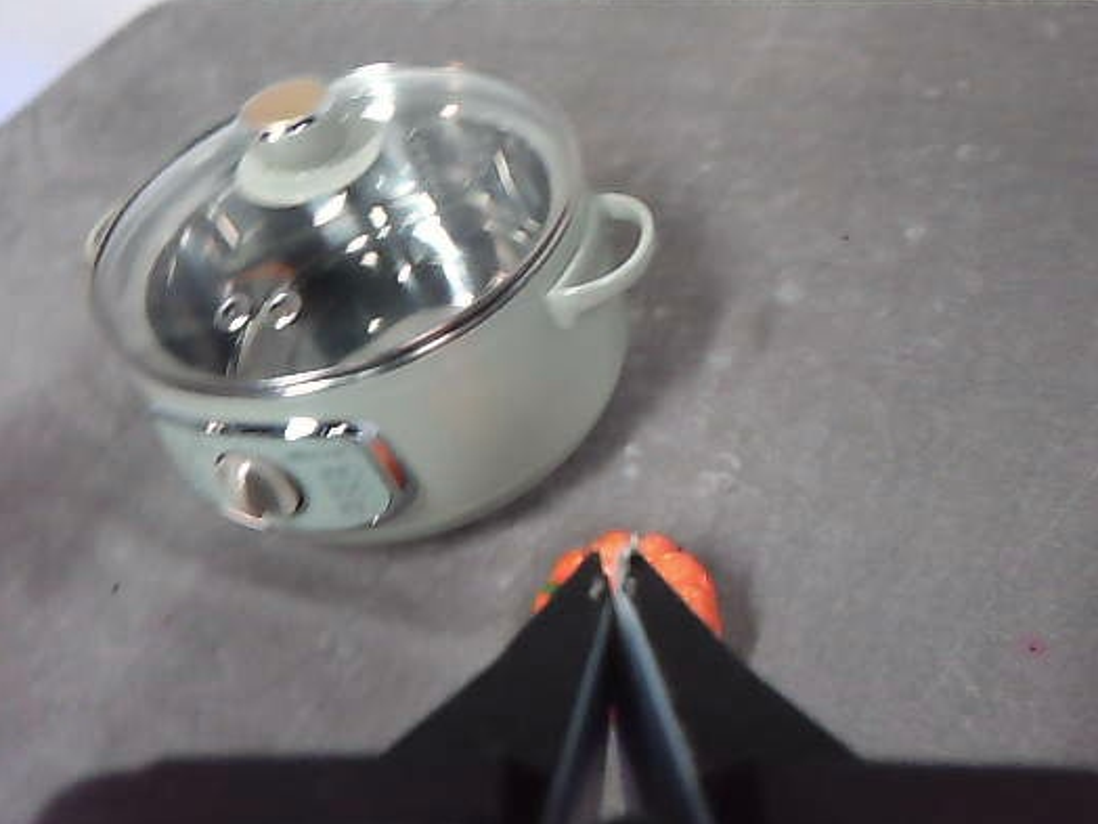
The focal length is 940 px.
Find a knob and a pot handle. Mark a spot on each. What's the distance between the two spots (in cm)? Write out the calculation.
Knob: pixel (258, 491), depth ≈ 41.2 cm
Pot handle: pixel (571, 300), depth ≈ 41.5 cm
Difference in the image plane ≈ 15.9 cm
Depth difference = 41.5 - 41.2 = 0.3 cm
Straight-line distance = sqrt(difference in the image plane^2 + depth difference^2) = sqrt(15.9^2 + 0.3^2) = 15.9 cm
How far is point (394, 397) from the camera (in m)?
0.39
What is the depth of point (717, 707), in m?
0.09
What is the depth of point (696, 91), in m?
0.71
